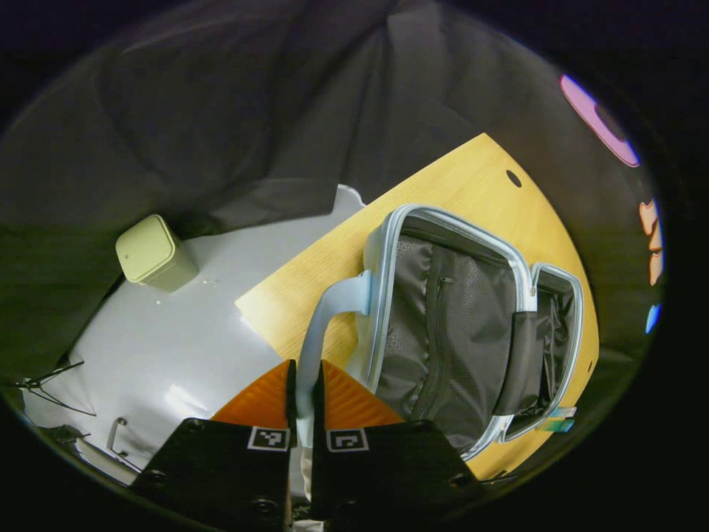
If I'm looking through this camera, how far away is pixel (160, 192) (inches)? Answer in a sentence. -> Pixel (160, 192) sits 18.7in from the camera.
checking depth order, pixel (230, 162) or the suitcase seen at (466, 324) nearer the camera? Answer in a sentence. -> From the camera's viewpoint, the closer of pixel (230, 162) and the suitcase seen at (466, 324) is the suitcase seen at (466, 324).
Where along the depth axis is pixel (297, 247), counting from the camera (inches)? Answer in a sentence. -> From the viewpoint of this photo, pixel (297, 247) is 40.8in away.
